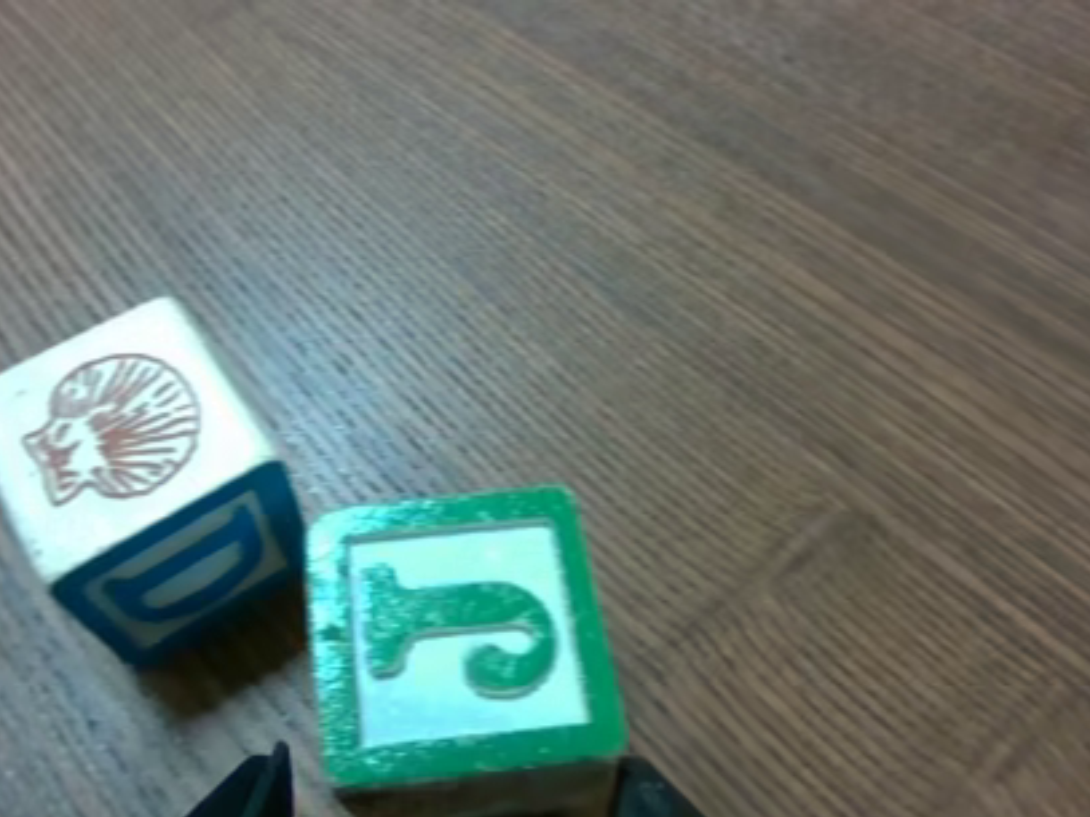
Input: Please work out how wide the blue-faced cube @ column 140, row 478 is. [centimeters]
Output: Close to 3.0 cm.
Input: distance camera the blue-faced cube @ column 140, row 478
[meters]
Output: The depth is 0.100 m.
